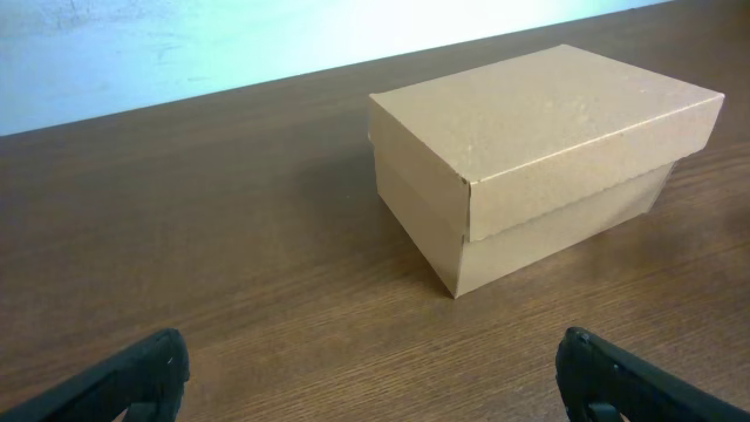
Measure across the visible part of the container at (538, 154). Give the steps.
True size ≈ 16.3 cm
Edge pixels: (527, 53), (576, 243)
Size in the image = sqrt((576 - 527)^2 + (243 - 53)^2) = 196 px
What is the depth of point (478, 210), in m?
0.210
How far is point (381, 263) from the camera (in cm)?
30.3
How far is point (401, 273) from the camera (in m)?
0.293
